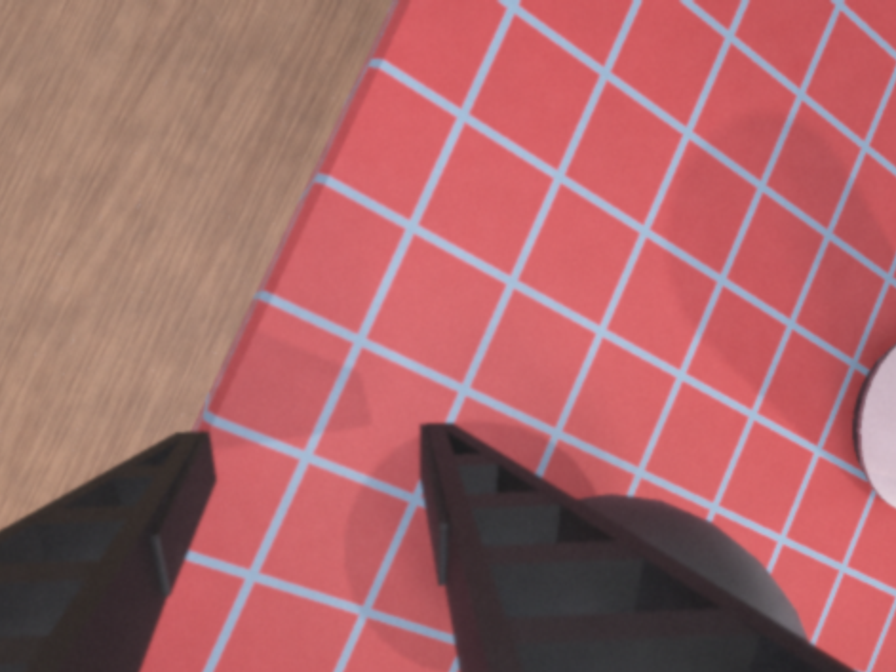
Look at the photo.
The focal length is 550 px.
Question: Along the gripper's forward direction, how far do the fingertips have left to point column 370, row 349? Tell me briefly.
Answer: Point column 370, row 349: 2.0 cm.

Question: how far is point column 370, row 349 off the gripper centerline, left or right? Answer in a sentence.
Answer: My estimate is 1.0 cm to the right.

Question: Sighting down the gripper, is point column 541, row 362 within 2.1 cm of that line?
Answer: no

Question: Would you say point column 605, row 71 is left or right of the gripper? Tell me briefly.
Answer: Right, that's it.

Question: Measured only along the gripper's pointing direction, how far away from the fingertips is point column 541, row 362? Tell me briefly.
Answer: Around 2.9 cm to go.

